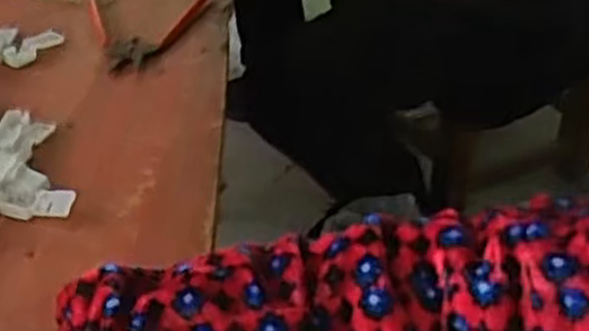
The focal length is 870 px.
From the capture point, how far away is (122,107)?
0.658 m

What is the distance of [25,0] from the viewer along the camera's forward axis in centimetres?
78.9

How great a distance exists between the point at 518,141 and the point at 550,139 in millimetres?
61

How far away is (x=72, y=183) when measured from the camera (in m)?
0.581

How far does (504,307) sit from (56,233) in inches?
12.39

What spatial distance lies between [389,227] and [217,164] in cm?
26.2

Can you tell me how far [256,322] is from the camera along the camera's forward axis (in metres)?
0.340

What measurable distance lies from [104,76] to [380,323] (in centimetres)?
42.8

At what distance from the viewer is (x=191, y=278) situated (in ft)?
1.137

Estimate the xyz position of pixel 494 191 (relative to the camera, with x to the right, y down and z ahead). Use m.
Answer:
(0.293, 0.038, 1.385)

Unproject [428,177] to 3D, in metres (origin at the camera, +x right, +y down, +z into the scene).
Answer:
(0.191, 0.018, 1.340)

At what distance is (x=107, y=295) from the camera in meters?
0.342

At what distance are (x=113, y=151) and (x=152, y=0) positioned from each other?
245 millimetres

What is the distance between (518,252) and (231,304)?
10.8cm

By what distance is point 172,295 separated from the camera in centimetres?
34.2

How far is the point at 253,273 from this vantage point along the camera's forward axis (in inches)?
13.88

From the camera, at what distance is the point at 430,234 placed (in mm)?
365

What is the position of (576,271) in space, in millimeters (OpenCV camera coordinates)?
(94, 36, 320)
